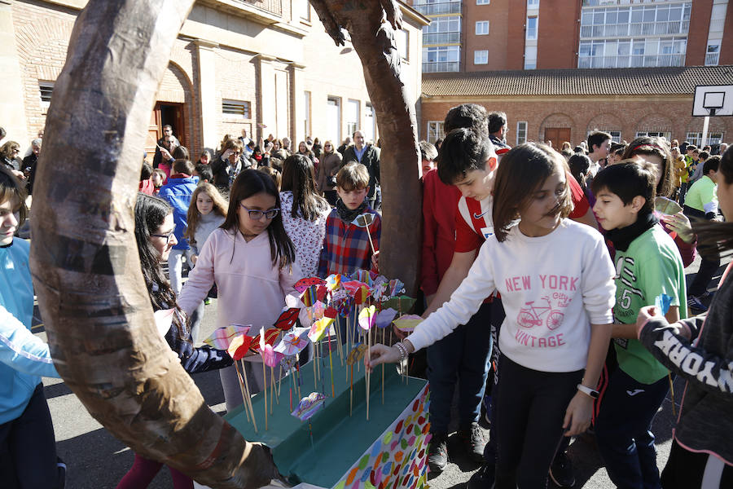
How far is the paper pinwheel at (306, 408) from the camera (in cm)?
148.5
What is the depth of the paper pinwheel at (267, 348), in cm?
153.8
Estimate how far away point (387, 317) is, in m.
1.86
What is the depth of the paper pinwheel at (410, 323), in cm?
190.4
